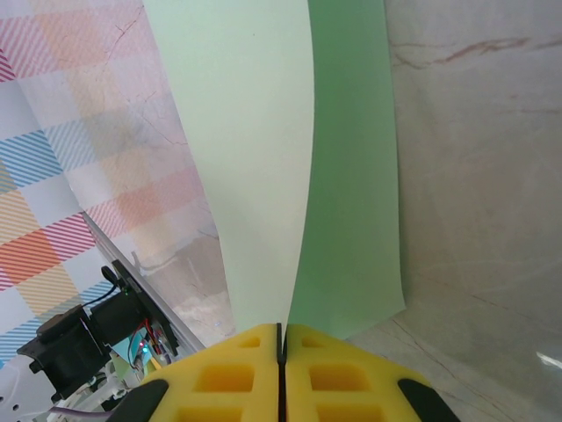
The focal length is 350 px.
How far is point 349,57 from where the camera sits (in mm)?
68

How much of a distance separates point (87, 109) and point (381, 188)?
0.265 m

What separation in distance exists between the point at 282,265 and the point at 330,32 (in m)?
0.085

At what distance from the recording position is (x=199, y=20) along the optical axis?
0.337ft

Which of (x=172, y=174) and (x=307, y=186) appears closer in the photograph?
(x=307, y=186)

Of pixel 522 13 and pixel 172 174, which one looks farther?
pixel 172 174

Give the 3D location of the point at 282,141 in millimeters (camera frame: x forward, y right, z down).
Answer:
(98, 2, -20)

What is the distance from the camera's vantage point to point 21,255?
0.654 metres

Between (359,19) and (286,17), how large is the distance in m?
0.021

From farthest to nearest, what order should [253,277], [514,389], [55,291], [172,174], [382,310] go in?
[55,291] → [172,174] → [253,277] → [382,310] → [514,389]

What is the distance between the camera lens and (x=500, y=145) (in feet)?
0.182

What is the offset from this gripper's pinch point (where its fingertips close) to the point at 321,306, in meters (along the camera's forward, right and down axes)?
(0.014, 0.012, -0.006)

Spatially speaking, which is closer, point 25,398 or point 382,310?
point 382,310

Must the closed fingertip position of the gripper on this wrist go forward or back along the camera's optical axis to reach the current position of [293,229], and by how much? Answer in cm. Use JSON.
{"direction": "forward", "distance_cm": 2.2}

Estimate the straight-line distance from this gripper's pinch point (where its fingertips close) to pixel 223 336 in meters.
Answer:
0.171

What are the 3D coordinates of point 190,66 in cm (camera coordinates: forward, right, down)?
(11.9, -3.0, -5.0)

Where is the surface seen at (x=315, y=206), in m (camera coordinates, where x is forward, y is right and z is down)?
(0.095, 0.011, -0.002)

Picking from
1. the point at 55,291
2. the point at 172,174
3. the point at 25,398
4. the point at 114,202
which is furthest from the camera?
the point at 55,291

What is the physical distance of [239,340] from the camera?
0.259 ft

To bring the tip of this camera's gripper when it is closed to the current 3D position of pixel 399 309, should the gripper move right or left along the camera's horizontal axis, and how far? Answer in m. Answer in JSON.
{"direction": "right", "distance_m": 0.031}

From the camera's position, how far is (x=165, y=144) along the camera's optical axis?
169 mm

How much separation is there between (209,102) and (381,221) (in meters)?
0.073

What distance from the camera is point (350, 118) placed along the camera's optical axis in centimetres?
7.5

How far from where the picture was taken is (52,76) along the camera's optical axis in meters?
0.312

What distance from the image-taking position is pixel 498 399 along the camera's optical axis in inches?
3.11

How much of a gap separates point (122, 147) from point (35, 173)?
524mm
